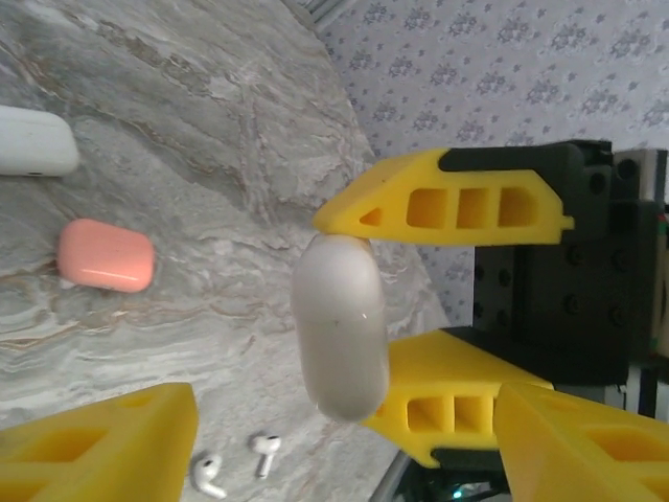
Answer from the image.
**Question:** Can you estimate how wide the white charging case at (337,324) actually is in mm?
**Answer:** 20

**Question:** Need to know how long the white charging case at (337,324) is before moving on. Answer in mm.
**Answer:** 43

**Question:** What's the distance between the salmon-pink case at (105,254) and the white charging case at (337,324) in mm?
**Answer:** 237

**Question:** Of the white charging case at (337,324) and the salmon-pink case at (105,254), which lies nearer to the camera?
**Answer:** white charging case

